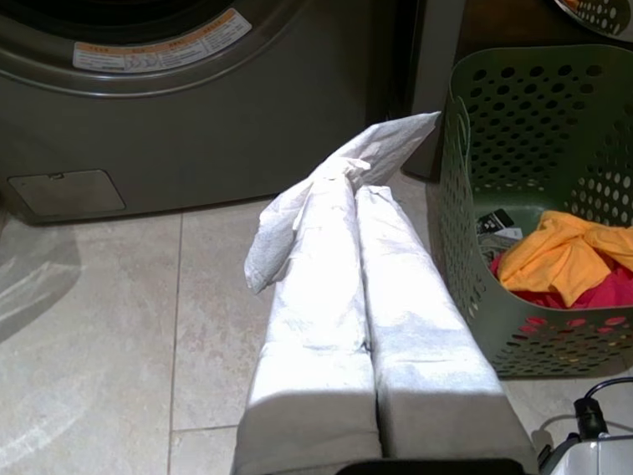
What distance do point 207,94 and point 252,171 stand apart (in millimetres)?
188

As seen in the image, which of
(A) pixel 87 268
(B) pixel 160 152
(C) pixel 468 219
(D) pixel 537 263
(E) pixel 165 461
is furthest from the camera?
(A) pixel 87 268

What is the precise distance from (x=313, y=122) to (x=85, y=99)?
1.119ft

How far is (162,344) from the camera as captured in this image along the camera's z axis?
2.839 feet

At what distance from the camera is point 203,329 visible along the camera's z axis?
34.54 inches

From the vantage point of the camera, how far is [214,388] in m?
0.825

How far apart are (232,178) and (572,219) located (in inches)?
21.12

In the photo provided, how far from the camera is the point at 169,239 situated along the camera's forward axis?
97.2cm

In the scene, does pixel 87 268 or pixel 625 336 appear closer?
pixel 625 336

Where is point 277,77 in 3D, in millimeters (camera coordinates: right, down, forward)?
(-58, -231, 773)

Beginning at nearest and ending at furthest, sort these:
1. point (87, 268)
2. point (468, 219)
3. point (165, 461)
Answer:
point (468, 219) < point (165, 461) < point (87, 268)

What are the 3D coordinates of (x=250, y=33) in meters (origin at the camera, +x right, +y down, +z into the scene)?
(-0.092, -0.279, 0.729)

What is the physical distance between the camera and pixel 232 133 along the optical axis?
2.774 ft

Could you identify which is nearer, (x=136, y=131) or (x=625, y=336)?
(x=625, y=336)

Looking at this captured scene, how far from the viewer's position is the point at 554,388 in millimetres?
807

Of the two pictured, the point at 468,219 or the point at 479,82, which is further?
the point at 479,82

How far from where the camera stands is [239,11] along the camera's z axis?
0.711 metres

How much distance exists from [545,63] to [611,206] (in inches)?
9.21

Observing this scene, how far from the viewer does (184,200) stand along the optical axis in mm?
961

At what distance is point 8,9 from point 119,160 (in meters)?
0.264

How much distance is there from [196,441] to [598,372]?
601 millimetres

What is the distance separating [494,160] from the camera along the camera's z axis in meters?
0.909

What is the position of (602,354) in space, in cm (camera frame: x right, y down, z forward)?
(35.8, 14.6, 69.0)
